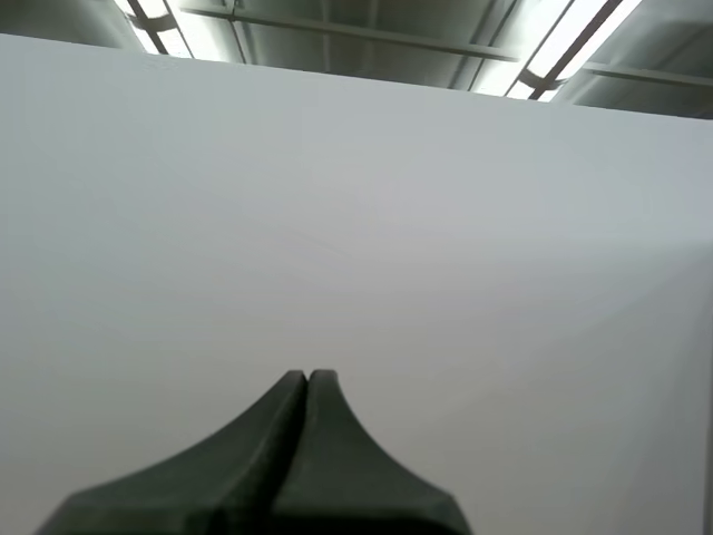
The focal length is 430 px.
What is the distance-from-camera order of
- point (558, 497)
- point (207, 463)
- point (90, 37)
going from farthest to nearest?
point (90, 37), point (558, 497), point (207, 463)

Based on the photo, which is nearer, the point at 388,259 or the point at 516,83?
the point at 388,259

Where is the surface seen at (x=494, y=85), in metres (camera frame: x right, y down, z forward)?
(0.738, -1.023, 2.349)

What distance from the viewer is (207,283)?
47.7cm

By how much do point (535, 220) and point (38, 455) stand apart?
1.978 feet

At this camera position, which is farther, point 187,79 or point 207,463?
point 187,79

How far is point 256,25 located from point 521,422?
2.291m

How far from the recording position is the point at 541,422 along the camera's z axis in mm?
467

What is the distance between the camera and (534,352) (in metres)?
0.474

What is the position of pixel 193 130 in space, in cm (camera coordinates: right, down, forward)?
(-19.8, -16.8, 51.3)

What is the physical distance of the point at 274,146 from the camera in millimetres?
509

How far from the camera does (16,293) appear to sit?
1.547 ft

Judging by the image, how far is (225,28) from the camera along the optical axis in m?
2.189

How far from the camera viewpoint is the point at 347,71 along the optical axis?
96.11 inches

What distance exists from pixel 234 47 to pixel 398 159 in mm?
2251

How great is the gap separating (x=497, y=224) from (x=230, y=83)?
365 millimetres

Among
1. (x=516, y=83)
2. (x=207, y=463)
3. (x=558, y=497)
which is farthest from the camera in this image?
(x=516, y=83)

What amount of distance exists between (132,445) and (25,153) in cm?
35.9

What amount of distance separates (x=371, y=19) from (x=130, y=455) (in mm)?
2100

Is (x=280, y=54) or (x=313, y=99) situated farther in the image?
(x=280, y=54)

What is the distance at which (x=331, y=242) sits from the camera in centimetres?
48.4

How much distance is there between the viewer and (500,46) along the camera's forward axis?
2.050 meters

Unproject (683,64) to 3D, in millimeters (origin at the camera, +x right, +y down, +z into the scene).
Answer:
(1507, -967, 1989)
